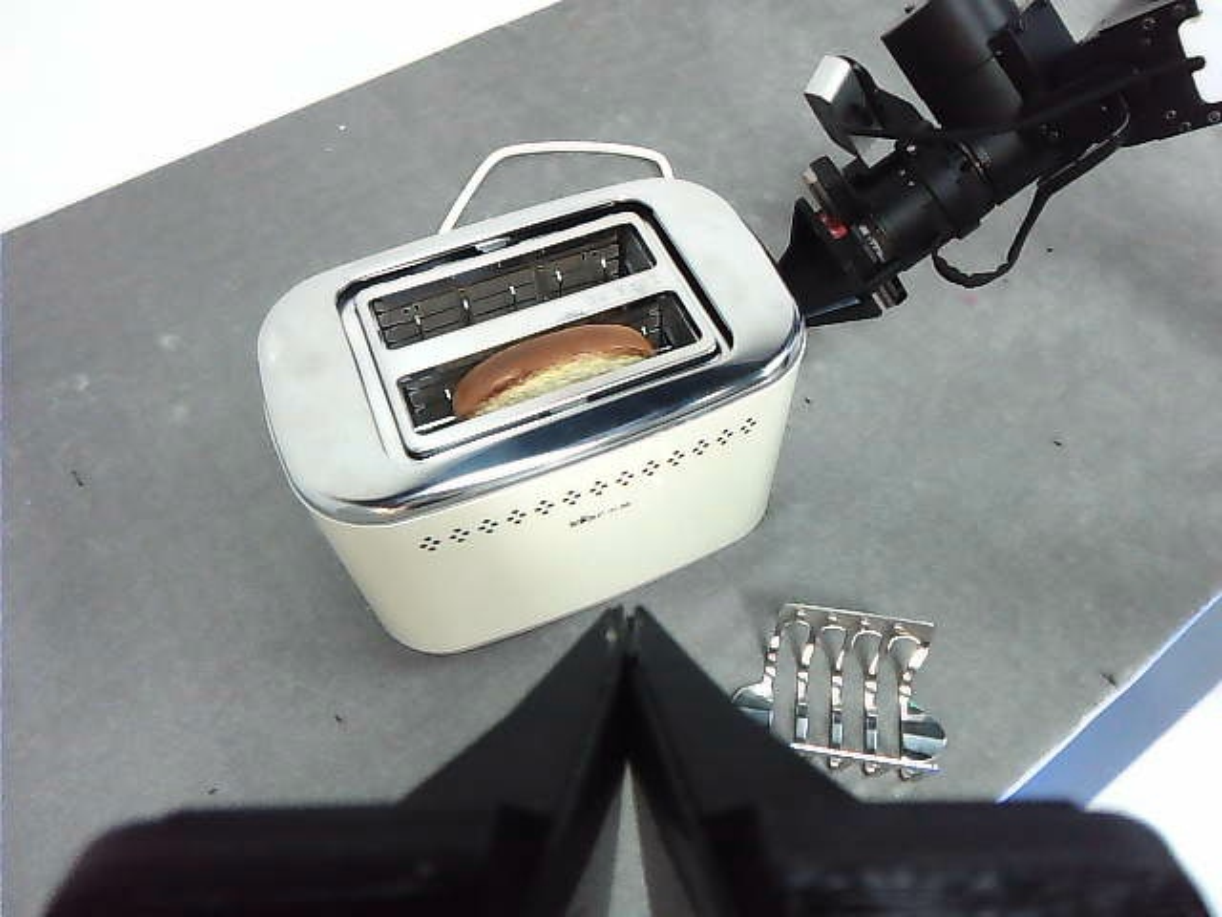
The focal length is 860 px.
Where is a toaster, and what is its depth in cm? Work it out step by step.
Pixel: (485, 526)
Opposite edges: (302, 502), (789, 295)
Span in pixels = √((789 - 302)² + (502 - 295)²) = 529 px
True span ≈ 23.6 cm
Depth = focal length · true span / span in pixels = 860 · 23.6 / 529 = 38.4 cm
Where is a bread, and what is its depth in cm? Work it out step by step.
Pixel: (541, 363)
Opposite edges: (454, 393), (637, 332)
Span in pixels = √((637 - 454)² + (393 - 332)²) = 193 px
True span ≈ 8.9 cm
Depth = focal length · true span / span in pixels = 860 · 8.9 / 193 = 39.7 cm
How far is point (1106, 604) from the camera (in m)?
0.516
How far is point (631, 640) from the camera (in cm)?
11.6
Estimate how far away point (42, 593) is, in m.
0.537
